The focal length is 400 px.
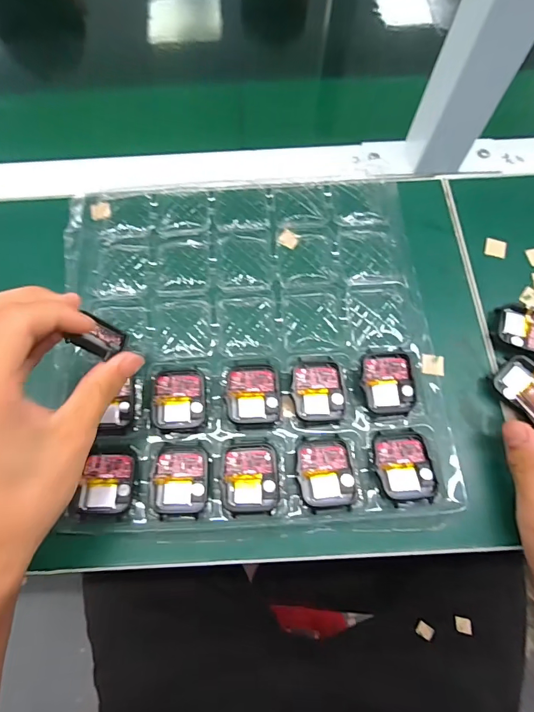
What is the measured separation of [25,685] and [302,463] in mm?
971

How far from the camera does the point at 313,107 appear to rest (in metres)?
0.803

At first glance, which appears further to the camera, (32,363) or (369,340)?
(369,340)

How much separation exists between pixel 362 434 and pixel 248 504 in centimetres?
8.9

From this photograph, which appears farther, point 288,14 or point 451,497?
point 288,14

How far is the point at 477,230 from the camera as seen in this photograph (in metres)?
0.349

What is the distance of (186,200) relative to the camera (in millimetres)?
348

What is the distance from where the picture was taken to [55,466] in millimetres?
200

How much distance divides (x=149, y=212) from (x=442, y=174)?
258 millimetres

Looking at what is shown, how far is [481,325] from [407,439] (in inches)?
4.37

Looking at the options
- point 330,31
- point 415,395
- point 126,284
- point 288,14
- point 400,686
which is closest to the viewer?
point 415,395

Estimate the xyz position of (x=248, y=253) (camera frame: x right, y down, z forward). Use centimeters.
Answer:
(-1.6, -8.3, 33.0)

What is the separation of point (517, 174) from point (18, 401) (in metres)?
0.421

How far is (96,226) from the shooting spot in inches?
13.14

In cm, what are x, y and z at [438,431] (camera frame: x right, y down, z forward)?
(11.5, 5.1, 27.4)

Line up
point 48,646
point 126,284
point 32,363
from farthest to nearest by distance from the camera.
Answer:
1. point 48,646
2. point 126,284
3. point 32,363

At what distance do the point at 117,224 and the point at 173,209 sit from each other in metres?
0.049

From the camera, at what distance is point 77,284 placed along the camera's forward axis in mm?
307

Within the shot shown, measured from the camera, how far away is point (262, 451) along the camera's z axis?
269mm

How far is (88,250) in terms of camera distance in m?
0.315

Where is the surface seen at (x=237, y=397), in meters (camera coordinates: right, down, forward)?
(-0.021, 0.029, 0.283)

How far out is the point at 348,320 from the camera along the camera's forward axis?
311 mm

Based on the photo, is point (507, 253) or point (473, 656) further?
point (473, 656)
